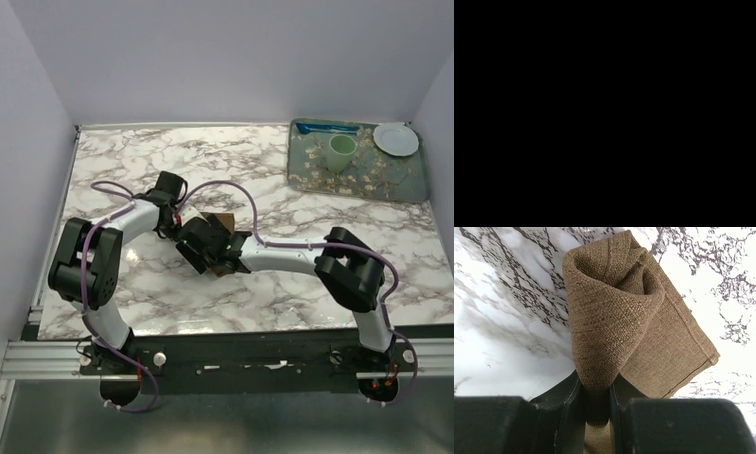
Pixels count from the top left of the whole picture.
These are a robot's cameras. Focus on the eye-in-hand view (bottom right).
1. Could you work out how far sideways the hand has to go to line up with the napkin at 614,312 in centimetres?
1.0 centimetres to the right
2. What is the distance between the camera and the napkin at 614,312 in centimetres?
8.8 centimetres
